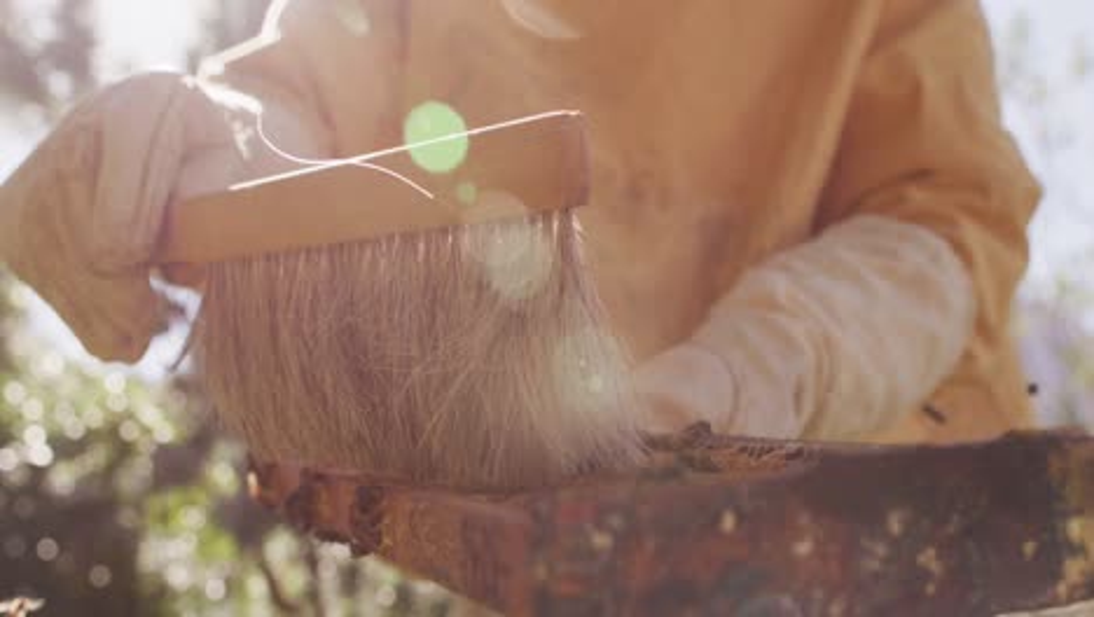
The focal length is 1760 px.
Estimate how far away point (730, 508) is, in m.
0.77
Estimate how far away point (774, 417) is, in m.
1.17
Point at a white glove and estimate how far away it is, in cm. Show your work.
Pixel: (821, 340)
Opposite edges: (648, 410), (966, 279)
Size in the image = √((966 − 648)² + (410 − 279)²) = 344 px
Physical size ≈ 24.4 cm
Distance = focal length × physical size / size in the image = 1760 × 24.4 / 344 = 124.8 cm
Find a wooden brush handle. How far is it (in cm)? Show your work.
Pixel: (382, 197)
Opposite edges: (162, 239), (587, 155)
Size in the image = √((587 − 162)² + (239 − 155)²) = 433 px
Physical size ≈ 23.7 cm
Distance = focal length × physical size / size in the image = 1760 × 23.7 / 433 = 96.3 cm
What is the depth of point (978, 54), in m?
1.48
